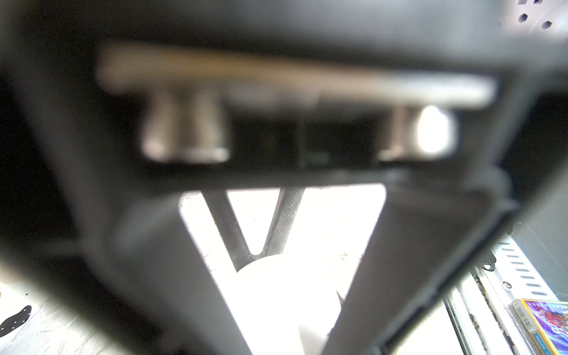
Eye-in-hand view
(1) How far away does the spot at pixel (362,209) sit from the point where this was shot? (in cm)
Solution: 43.1 centimeters
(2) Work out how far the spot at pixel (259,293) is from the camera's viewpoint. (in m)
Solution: 0.064 meters
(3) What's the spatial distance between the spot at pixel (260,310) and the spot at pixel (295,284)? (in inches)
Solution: 0.5 inches
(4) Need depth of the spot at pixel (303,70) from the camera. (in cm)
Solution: 3.3 centimeters
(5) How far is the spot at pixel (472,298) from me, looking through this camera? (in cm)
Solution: 29.3 centimeters
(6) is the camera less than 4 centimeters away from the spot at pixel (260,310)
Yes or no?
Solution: no
